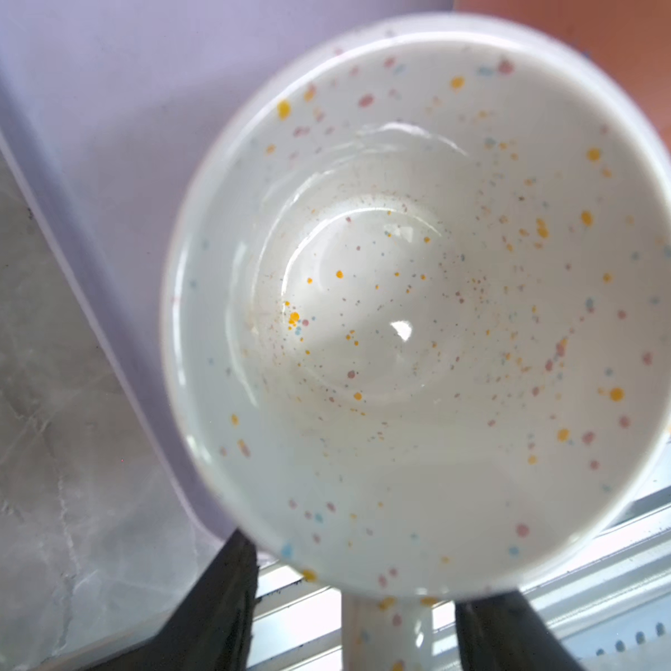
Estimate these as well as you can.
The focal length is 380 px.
fingertip approach distance the white speckled mug: 62 mm.
gripper lateral delta to the white speckled mug: Right: 3 mm.
